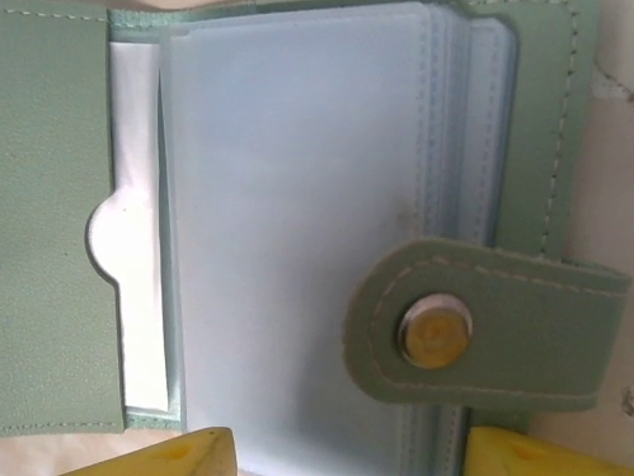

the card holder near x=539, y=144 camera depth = 7.7 centimeters
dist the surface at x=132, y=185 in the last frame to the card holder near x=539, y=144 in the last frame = 8.8 centimeters
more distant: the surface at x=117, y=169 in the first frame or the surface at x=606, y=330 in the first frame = the surface at x=117, y=169 in the first frame
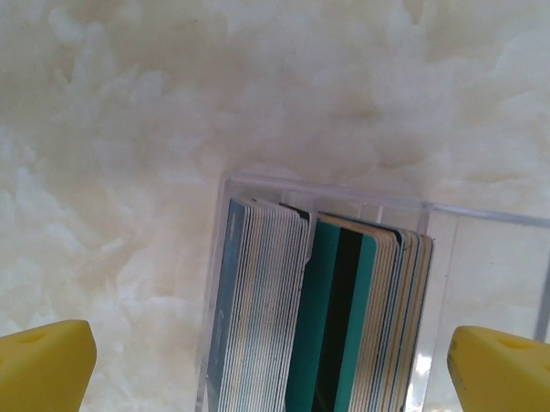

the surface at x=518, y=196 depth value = 15.2 centimeters
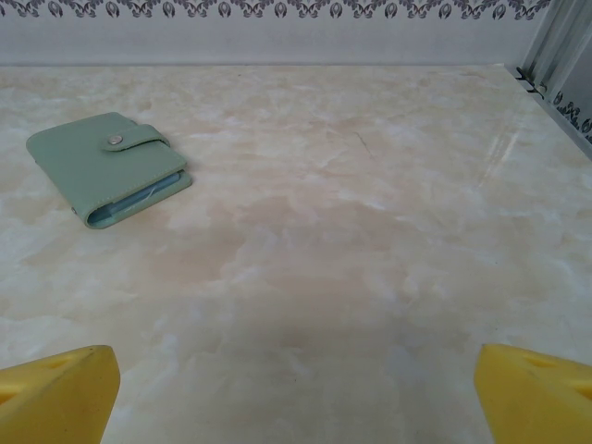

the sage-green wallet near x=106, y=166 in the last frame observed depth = 24.6 centimeters
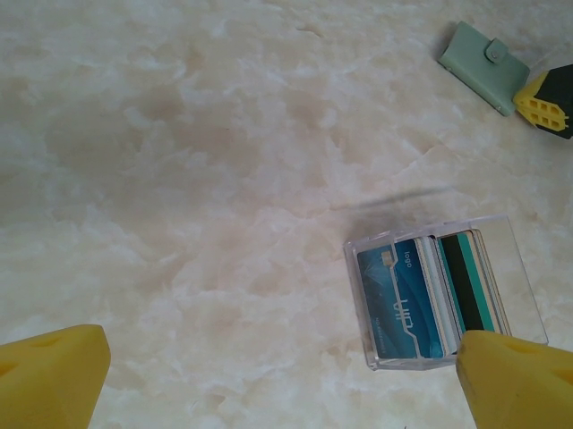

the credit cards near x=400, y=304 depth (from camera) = 26.3 centimeters
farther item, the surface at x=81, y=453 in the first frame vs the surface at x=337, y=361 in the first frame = the surface at x=81, y=453 in the first frame
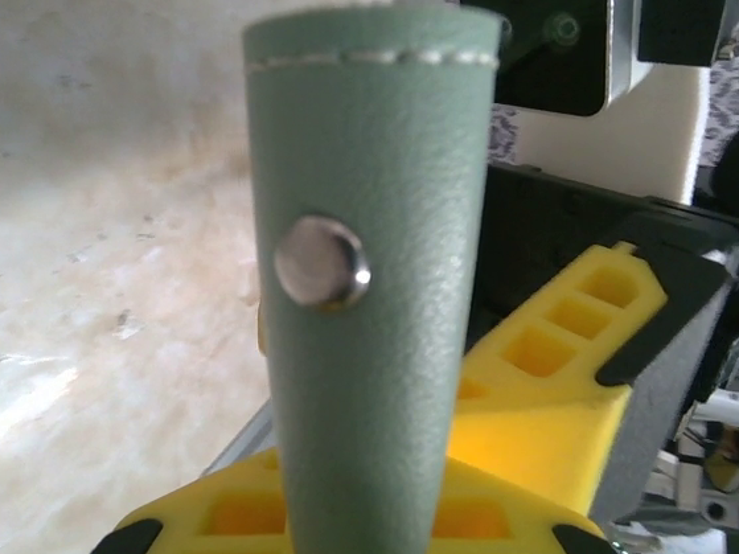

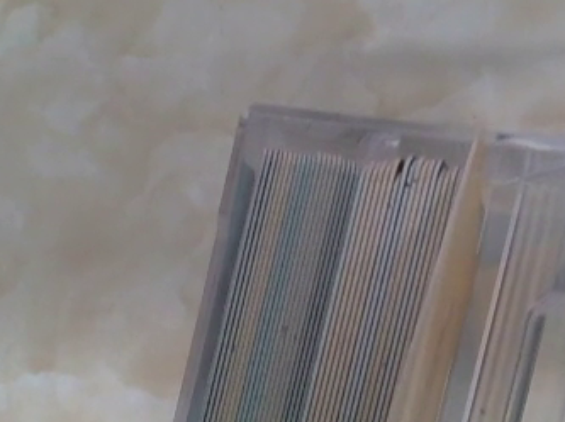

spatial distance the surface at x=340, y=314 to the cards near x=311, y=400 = 1.4 centimeters
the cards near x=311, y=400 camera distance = 10.4 centimeters
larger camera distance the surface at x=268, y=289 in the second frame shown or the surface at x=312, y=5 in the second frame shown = the surface at x=312, y=5 in the second frame shown
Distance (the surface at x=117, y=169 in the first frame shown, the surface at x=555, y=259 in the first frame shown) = 9.6 centimeters
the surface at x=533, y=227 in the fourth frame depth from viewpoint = 37.0 centimeters
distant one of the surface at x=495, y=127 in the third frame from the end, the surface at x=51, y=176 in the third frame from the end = the surface at x=495, y=127 in the third frame from the end
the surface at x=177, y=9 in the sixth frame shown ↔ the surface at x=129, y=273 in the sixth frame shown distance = 7.8 centimeters
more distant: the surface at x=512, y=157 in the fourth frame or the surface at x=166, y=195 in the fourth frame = the surface at x=512, y=157 in the fourth frame
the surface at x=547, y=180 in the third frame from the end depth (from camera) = 39.4 centimeters
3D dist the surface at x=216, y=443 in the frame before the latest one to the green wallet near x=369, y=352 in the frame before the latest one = 29.0 centimeters
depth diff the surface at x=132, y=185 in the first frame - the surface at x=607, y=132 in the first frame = 4.6 centimeters
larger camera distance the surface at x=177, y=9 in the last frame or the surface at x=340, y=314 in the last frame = the surface at x=177, y=9 in the last frame
